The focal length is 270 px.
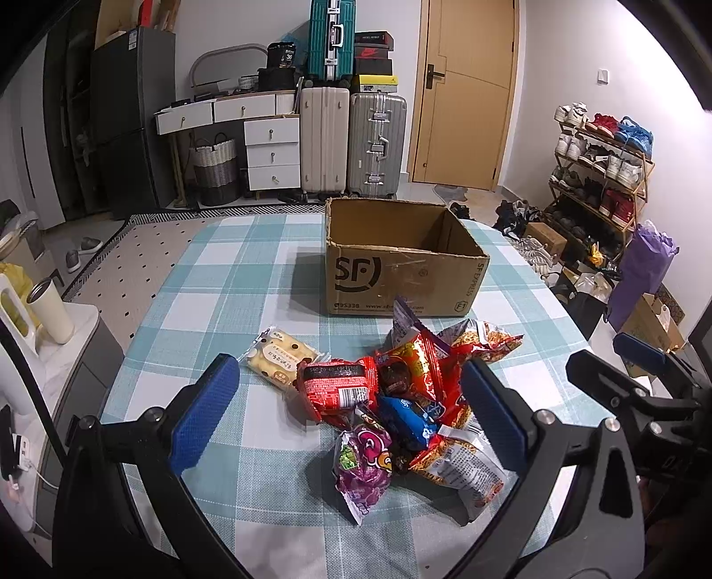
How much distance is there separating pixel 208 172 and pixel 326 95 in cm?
105.4

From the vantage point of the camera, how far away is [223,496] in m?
0.191

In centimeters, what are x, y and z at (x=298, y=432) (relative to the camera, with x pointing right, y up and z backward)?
(-5.5, -16.9, -26.5)

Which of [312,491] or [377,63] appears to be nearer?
[312,491]

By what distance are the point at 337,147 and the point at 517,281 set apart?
1590mm

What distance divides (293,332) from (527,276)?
0.507 meters

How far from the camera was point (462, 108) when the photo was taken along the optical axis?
209.1 cm

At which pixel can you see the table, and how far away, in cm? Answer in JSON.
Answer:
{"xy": [223, 276], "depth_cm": 47.1}

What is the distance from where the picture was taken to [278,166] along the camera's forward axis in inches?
72.01

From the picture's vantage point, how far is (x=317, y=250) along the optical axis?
554 millimetres

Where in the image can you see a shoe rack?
[601,178]

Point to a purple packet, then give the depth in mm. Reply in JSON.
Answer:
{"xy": [361, 468], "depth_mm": 202}

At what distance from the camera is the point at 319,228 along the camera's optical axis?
0.632 meters

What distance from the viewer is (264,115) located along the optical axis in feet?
5.232

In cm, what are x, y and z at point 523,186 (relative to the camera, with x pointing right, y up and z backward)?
(178.6, 94.6, -227.7)

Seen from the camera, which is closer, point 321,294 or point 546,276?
point 321,294

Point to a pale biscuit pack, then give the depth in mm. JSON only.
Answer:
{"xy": [281, 356], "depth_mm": 322}

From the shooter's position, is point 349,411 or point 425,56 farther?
point 425,56

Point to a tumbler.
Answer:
(49, 307)

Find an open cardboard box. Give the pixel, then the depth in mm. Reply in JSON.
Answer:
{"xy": [401, 263], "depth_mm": 348}

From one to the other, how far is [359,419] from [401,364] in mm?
73

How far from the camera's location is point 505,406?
0.238 feet

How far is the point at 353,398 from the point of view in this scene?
25.0cm
